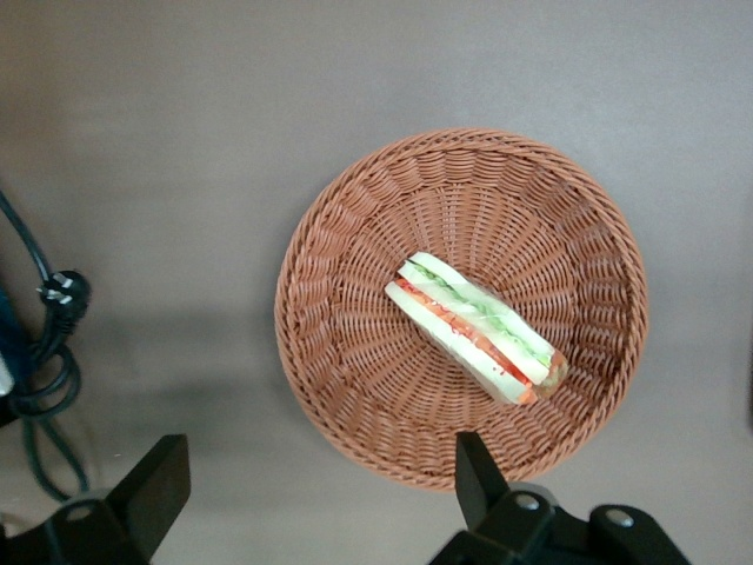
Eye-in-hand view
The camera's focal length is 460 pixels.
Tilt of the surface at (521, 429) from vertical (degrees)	32
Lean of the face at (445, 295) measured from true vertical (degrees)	39
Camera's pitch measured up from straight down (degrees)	9
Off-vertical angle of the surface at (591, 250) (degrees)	27
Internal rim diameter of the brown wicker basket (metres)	0.27
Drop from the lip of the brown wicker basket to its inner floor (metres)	0.04
